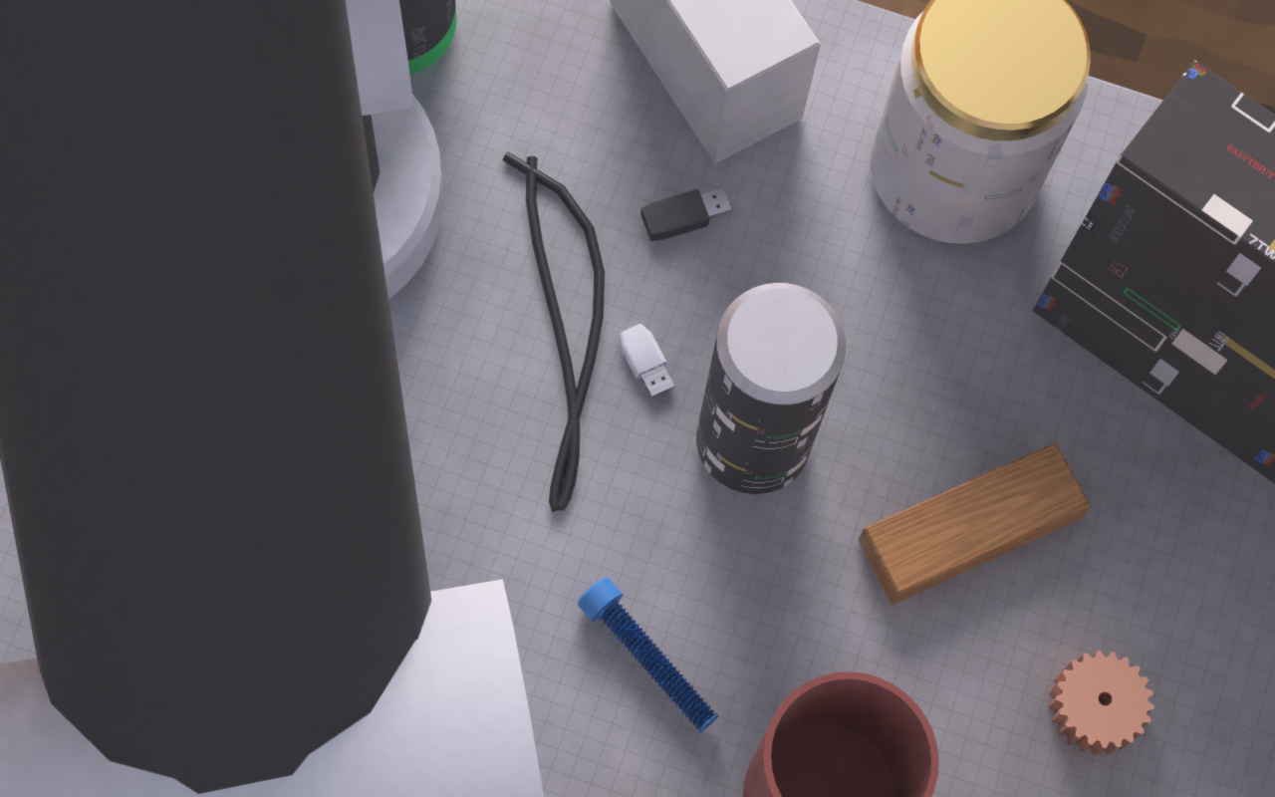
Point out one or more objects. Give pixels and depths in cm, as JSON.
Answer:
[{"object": "jar", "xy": [978, 114], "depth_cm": 96.2}, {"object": "USB stick", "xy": [683, 213], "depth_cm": 106.6}]

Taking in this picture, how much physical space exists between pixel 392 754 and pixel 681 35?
0.65 meters

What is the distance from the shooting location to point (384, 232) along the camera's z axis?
1029 millimetres

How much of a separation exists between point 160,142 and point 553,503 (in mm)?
632

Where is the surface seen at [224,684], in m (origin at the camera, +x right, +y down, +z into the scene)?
(-0.077, 0.053, 0.418)

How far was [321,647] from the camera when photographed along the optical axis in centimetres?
42.4

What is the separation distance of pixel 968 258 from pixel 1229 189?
19.1 centimetres

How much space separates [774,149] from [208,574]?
2.323 ft

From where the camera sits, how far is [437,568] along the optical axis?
101.3cm

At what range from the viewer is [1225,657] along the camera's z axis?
1.01m

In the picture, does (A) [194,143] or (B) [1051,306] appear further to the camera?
(B) [1051,306]

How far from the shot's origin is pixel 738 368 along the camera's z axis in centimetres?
90.8

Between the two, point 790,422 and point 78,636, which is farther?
point 790,422

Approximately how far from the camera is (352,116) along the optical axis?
1.413 feet

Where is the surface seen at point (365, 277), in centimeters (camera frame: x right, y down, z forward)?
(-5.2, -2.3, 42.8)

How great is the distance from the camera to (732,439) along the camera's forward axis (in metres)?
0.97

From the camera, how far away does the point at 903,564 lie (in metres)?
1.00

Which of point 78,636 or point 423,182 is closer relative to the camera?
point 78,636
